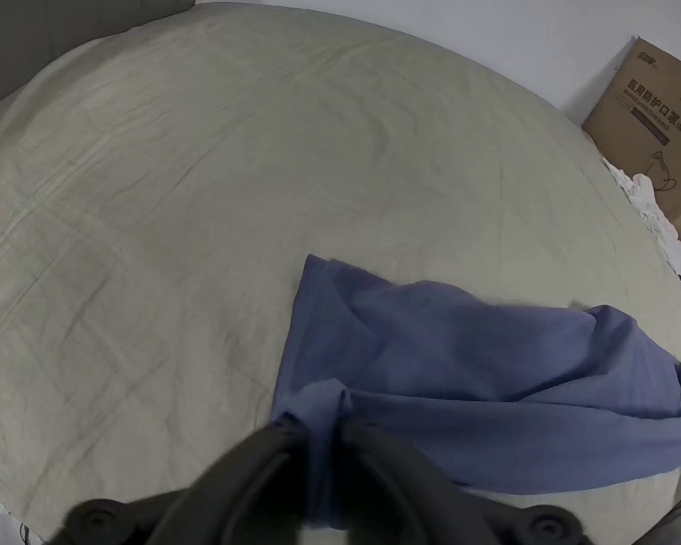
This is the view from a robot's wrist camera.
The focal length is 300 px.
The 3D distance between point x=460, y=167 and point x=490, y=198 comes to 4.6 cm.
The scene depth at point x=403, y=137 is 28.8 cm.
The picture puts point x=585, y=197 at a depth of 37.2 cm.
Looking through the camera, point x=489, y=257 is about 21.9 cm away.
